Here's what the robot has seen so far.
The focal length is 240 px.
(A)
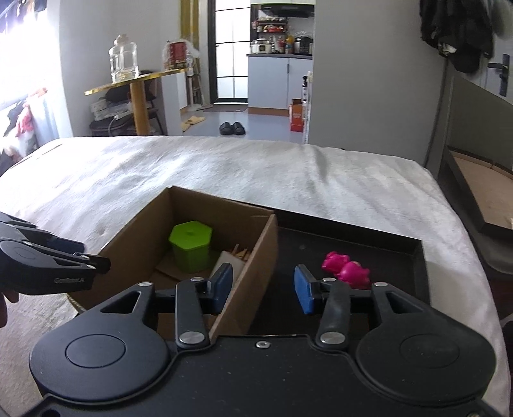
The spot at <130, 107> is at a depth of 134.7 centimeters.
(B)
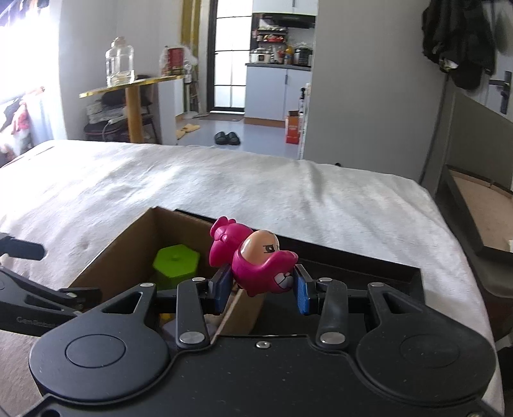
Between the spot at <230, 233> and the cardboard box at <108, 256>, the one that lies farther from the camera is the cardboard box at <108, 256>.
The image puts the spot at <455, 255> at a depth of 34.6 centimeters.
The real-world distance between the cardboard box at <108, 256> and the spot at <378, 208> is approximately 50.4 centimeters.
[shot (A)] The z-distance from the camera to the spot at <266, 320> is 25.5 centimeters.
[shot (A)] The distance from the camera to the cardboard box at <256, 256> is 21.8 centimeters.
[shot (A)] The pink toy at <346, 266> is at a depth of 28.2 centimeters.
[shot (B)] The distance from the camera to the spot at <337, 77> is 124.6 centimeters.
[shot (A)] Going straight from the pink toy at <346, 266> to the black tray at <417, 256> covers 13.1 centimeters.
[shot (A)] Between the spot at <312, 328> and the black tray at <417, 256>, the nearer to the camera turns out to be the spot at <312, 328>.
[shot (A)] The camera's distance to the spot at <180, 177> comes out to 54.3 centimeters.
